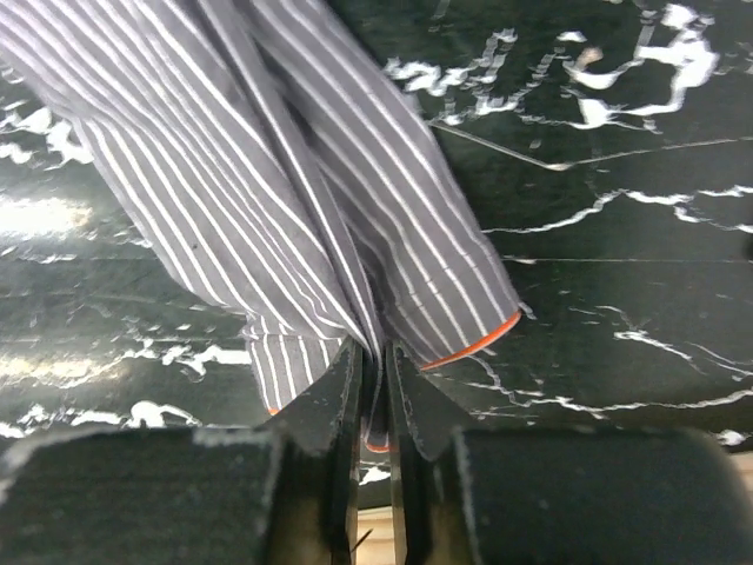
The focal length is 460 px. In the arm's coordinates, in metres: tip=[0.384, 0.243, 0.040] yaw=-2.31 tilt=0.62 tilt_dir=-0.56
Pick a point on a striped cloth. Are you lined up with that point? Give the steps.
Striped cloth: at (288, 188)
Where the gripper would land if lowered vertically: (375, 347)
Offset right in the image ≈ -0.025 m
Offset up in the image ≈ 0.050 m
Image right, in the arm's axes = (cos(yaw), sin(yaw)) = (cos(-2.31), sin(-2.31)) = (-0.674, -0.739)
Image up, in the arm's axes = (-sin(yaw), cos(yaw)) = (0.739, -0.674)
Move = offset right * image right + offset up * image up = -0.025 * (-0.674, -0.739) + 0.050 * (0.739, -0.674) = (0.054, -0.015) m
New position = tip + move = (0.384, 0.243) + (0.054, -0.015) = (0.438, 0.228) m
Distance to move = sqrt(0.054^2 + (-0.015)^2) = 0.056 m
Lined up (within 0.02 m)? 0.056 >= 0.02, so no
